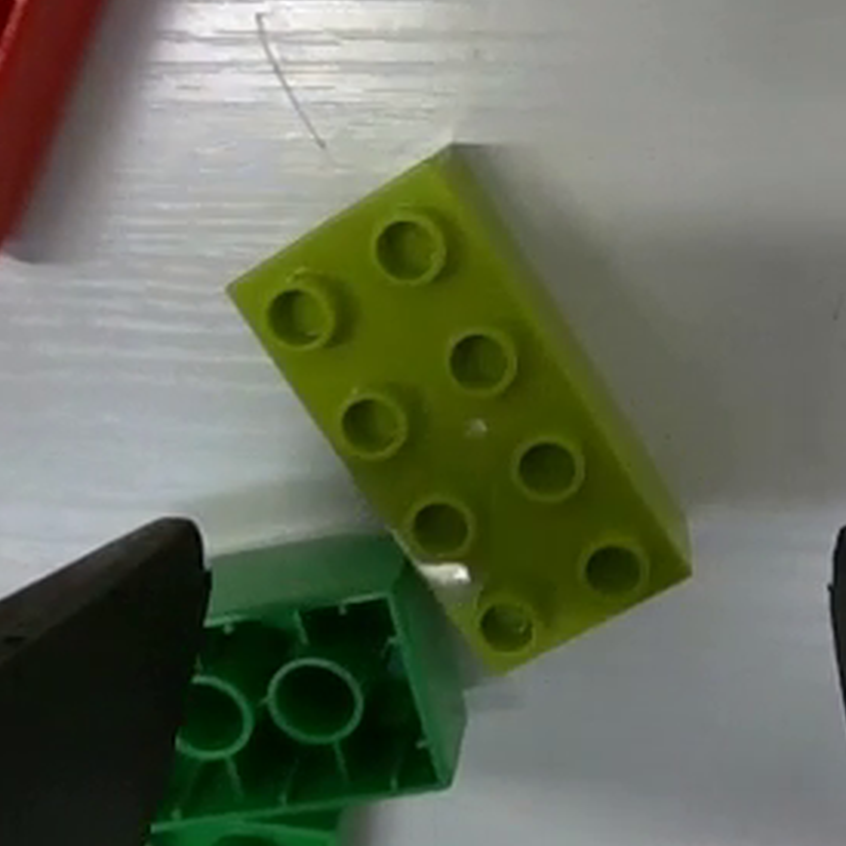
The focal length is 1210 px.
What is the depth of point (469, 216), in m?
0.147
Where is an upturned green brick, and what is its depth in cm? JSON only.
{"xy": [303, 699], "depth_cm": 16.6}
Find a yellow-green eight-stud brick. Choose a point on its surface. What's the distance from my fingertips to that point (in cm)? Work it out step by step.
Where the fingertips would meet: pixel (512, 552), depth ≈ 14.9 cm
Yellow-green eight-stud brick: pixel (462, 410), depth ≈ 15.3 cm
Ahead = object depth - fingertip depth = 15.3 - 14.9 = 0.4 cm
Right of the fingertips ≈ -0.6 cm
Down from the fingertips ≈ -1.7 cm
Total distance = sqrt(ahead^2 + right^2 + down^2) = sqrt(0.4^2 + (-0.6)^2 + (-1.7)^2) = 1.8 cm
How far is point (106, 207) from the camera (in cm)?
16.6
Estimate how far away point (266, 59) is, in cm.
15.9
